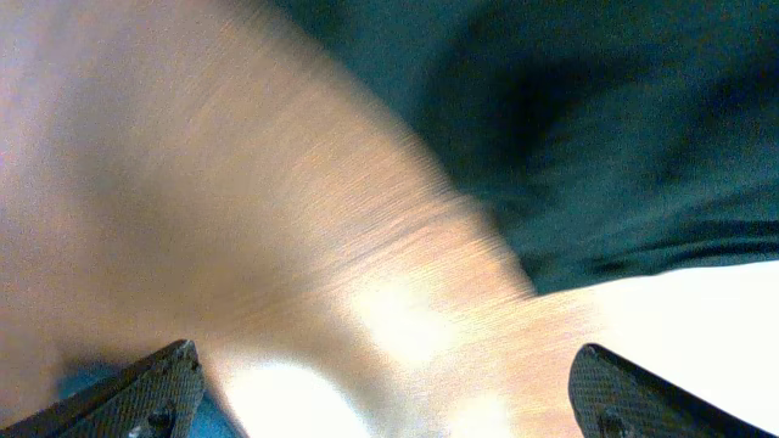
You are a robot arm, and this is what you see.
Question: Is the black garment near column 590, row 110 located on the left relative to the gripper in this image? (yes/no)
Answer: No

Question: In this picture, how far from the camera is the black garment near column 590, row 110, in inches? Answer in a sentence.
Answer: That's 9.4 inches.

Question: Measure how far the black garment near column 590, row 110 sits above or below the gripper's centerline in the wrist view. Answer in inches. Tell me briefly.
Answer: 1.2 inches up relative to the gripper axis.

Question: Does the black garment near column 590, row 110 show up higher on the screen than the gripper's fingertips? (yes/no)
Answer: Yes.

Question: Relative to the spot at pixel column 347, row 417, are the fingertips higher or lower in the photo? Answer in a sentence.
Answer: In the photo, the fingertips appear higher than the spot at pixel column 347, row 417.

